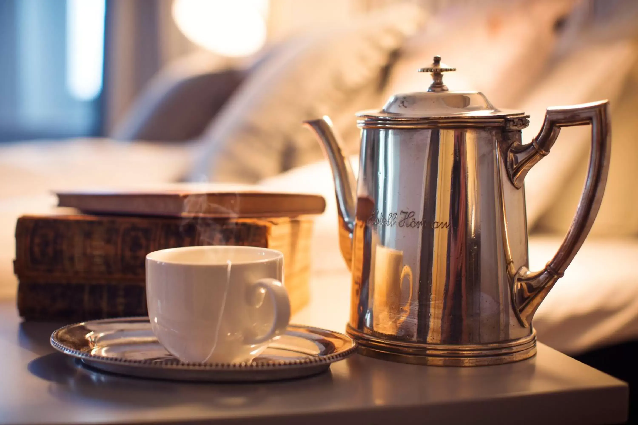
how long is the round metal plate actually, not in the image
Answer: 0.185 m
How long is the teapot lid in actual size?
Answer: 0.105 m
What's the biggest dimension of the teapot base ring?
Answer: 0.110 m
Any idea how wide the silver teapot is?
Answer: 0.170 m
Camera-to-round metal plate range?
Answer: 0.605 m
